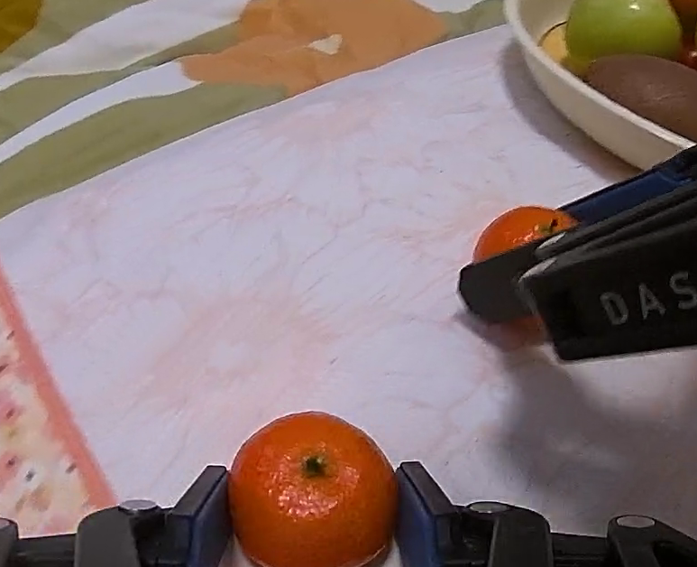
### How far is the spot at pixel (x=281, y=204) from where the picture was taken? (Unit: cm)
23.5 cm

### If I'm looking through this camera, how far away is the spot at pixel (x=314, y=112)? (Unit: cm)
27.4 cm

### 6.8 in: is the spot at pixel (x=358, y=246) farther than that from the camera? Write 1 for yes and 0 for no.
1

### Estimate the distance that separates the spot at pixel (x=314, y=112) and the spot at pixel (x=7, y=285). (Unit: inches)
5.5 in

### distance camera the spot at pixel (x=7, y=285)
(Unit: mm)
205 mm

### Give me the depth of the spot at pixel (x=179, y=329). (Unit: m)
0.196 m

